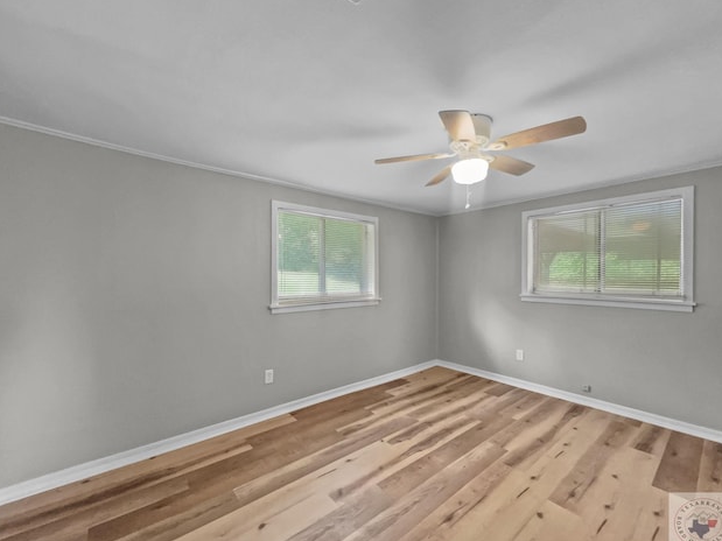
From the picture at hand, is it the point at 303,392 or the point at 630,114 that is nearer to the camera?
the point at 630,114

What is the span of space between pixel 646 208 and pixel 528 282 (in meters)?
1.28

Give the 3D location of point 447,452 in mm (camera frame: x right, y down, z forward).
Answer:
(664, 1400, 2421)

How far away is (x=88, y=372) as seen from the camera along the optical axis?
7.11ft

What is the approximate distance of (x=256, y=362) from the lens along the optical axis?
2951mm

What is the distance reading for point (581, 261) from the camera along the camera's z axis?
11.2 feet

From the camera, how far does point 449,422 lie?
2903 millimetres

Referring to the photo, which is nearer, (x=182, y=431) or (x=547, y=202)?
(x=182, y=431)

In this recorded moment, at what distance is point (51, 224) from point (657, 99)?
3.61m

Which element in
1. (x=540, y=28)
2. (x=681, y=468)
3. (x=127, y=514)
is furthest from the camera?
(x=681, y=468)

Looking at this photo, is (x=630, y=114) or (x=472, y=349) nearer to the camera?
(x=630, y=114)

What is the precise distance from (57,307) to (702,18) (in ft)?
11.5

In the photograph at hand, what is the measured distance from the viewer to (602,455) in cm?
237

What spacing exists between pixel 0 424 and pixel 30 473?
0.37 meters

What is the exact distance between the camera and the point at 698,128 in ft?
6.55

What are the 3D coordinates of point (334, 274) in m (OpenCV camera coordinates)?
(-0.31, 0.05, 3.64)

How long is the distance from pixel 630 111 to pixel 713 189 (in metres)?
1.67

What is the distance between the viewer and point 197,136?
214 cm

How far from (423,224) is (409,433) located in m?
2.78

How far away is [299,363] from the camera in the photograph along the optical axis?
3.25 meters

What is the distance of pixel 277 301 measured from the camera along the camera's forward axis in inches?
122

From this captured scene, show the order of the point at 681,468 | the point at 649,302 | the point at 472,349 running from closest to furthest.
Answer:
the point at 681,468 < the point at 649,302 < the point at 472,349

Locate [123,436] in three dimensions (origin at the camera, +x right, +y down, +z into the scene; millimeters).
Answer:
(-1707, 1193, 2281)
